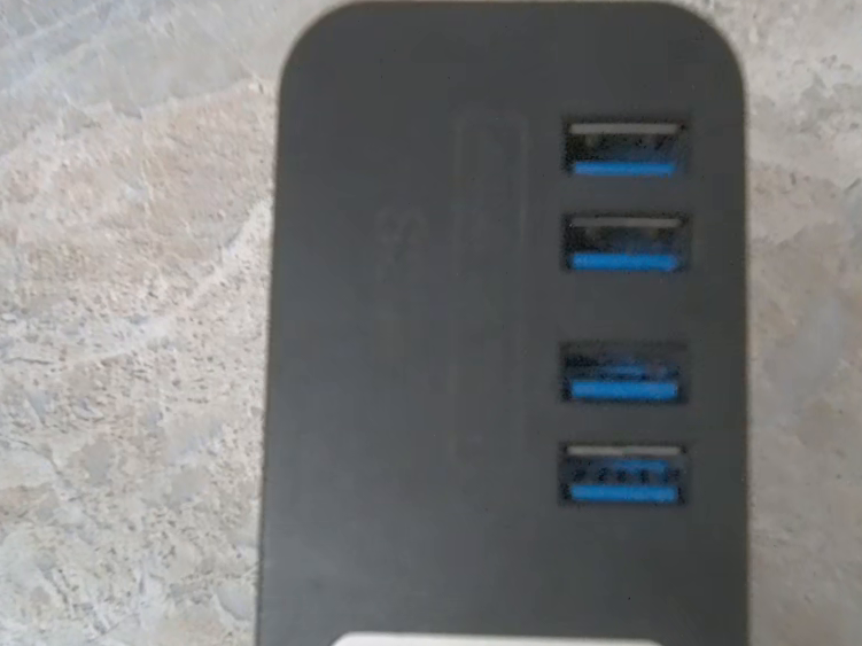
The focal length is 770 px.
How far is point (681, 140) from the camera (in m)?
0.08
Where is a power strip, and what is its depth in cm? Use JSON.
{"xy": [492, 326], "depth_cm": 7.3}
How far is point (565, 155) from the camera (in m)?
0.08
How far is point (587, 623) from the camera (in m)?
0.07
